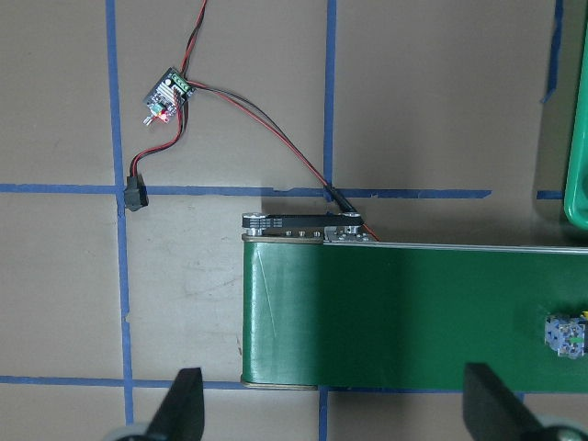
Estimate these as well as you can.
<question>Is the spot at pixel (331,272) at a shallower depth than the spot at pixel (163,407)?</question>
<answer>nope</answer>
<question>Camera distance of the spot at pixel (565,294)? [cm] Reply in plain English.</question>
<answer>About 43cm from the camera.</answer>
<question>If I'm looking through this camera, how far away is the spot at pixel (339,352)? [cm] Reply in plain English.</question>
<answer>About 44cm from the camera.</answer>
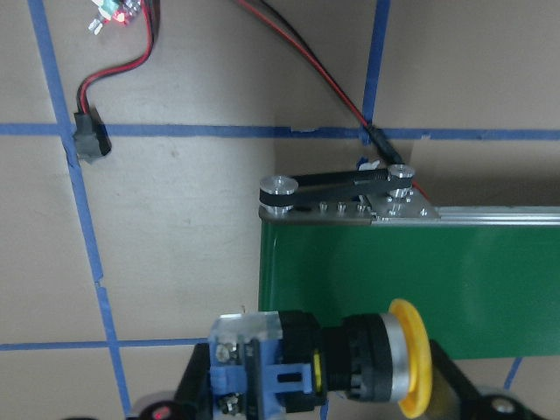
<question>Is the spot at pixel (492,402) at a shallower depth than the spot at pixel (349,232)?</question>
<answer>yep</answer>
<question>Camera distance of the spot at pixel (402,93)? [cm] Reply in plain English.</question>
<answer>About 33cm from the camera.</answer>
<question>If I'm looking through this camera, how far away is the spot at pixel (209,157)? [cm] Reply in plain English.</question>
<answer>About 34cm from the camera.</answer>
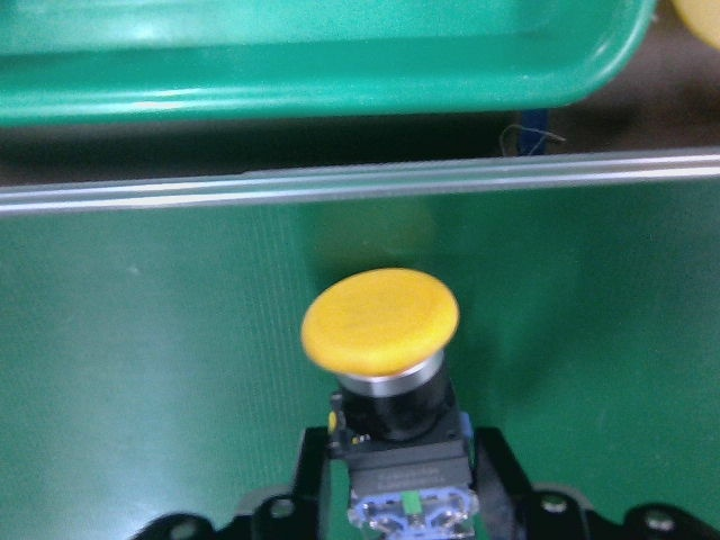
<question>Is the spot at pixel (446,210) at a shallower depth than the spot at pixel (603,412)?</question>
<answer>yep</answer>
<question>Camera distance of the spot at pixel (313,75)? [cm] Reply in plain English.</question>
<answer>About 16cm from the camera.</answer>
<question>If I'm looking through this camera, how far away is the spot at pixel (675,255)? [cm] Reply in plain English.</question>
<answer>About 14cm from the camera.</answer>
